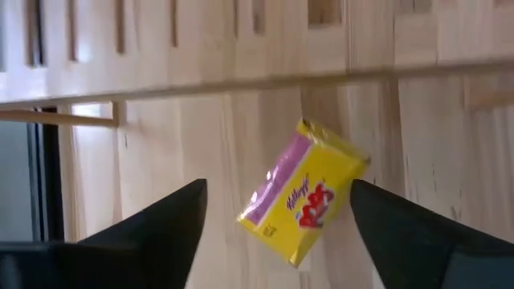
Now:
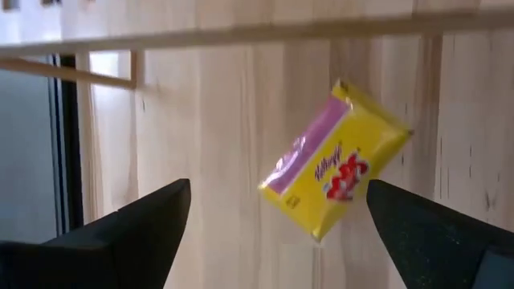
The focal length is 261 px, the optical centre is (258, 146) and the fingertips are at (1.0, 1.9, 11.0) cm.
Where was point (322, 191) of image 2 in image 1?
[294, 219]
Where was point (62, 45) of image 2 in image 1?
[47, 100]
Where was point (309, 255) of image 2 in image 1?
[295, 280]
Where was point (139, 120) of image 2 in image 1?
[122, 155]
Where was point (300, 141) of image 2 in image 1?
[272, 175]
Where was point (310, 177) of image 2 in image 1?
[283, 207]
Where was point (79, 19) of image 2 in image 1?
[63, 78]
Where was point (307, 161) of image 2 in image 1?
[279, 193]
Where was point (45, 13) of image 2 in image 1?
[31, 73]
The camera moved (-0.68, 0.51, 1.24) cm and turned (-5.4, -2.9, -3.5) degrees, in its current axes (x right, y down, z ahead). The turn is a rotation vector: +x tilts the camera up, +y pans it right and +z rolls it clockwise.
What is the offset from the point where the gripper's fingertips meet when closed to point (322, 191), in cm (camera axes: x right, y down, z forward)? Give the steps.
Match in image 1: (294, 219)
Lens distortion: small
Corrected for the turn = (294, 219) rotated by (5.4, 2.9, 3.5) degrees = (303, 196)
Parallax in x = 303 - 322 = -19 px
Pixels from centre = 303 - 258 = 45 px
Depth = (focal length * move right - pixels from centre * move ahead) / parallax = (261 * (-0.68) - 45 * 1.24) / (-19) = (-177.48 - 55.8) / (-19) = -233.28 / (-19) = 12.3 cm
Right of the camera = (x - centre x) * depth / focal length = (322 - 258) * 12.3 / 261 = 3.0 cm
Down from the camera = (y - centre y) * depth / focal length = (191 - 146) * 12.3 / 261 = 2.1 cm
Offset = (right, down, depth) - fingertips = (3.0, 2.1, 12.3) - (1.0, 1.9, 11.0) = (2.0, 0.2, 1.3) cm
Is that point where the fingertips would close? maybe
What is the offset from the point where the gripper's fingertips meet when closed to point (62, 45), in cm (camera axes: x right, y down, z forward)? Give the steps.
Match in image 1: (47, 100)
Lens distortion: small
Corrected for the turn = (47, 100) rotated by (5.4, 2.9, 3.5) degrees = (67, 64)
Parallax in y = 64 - 45 = 19 px
Pixels from centre = 64 - 146 = -82 px
Depth = (focal length * move down - pixels from centre * move ahead) / parallax = (261 * 0.51 - (-82) * 1.24) / 19 = (133.11 - (-101.68)) / 19 = 234.79 / 19 = 12.4 cm
Right of the camera ~ -9.5 cm
Down from the camera ~ -4.9 cm
Offset = (right, down, depth) - fingertips = (-9.5, -4.9, 12.4) - (1.0, 1.9, 11.0) = (-10.5, -6.8, 1.4) cm
Is that point where the fingertips would close? no
